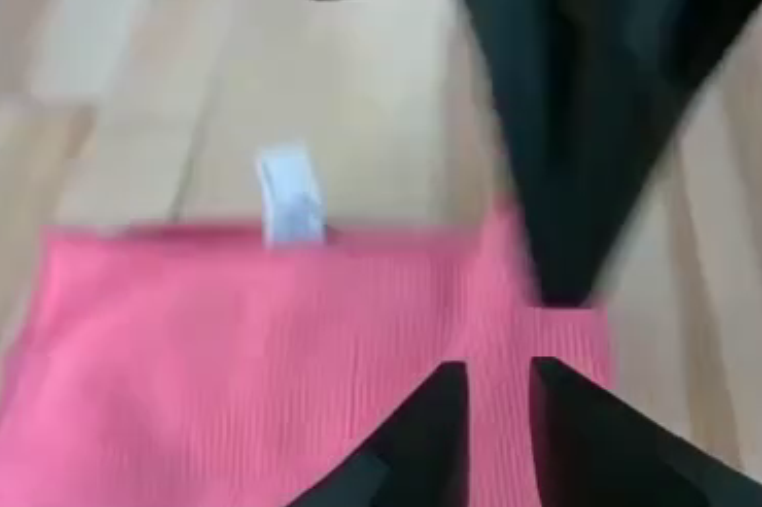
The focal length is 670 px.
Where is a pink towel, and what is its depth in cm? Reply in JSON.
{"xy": [217, 357], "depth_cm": 19.7}
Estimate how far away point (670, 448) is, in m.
0.072
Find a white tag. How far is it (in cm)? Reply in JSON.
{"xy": [291, 194], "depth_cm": 22.7}
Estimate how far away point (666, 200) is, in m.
0.216
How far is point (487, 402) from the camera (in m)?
0.185
